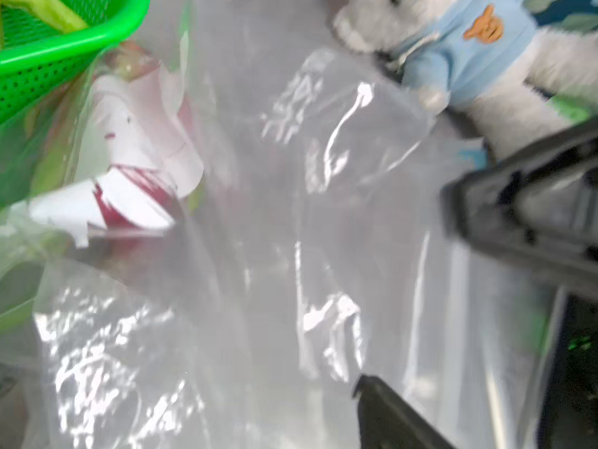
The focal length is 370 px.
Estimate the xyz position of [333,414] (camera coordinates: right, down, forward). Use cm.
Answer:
(2.0, 12.7, 29.6)

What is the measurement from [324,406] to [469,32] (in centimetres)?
39.9

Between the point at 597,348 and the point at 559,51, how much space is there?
0.972 feet

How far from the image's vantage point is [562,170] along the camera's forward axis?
0.374 ft

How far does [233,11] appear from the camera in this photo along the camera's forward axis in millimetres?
421

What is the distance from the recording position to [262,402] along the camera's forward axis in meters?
0.274

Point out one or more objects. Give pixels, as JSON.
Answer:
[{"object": "dragon fruit", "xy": [121, 165]}]

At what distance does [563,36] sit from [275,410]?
499 mm

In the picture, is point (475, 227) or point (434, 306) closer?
point (475, 227)

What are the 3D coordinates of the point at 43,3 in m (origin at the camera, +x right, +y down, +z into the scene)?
(-0.185, -0.153, 0.220)

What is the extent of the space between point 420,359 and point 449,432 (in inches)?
1.90

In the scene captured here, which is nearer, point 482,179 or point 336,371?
point 482,179

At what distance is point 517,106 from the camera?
0.472 meters

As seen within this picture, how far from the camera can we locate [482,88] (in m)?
0.476

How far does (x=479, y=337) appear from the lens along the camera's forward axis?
1.280 feet

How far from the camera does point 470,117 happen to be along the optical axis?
1.666 feet

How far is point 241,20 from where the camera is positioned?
1.378 feet

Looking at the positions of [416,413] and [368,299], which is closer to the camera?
[416,413]
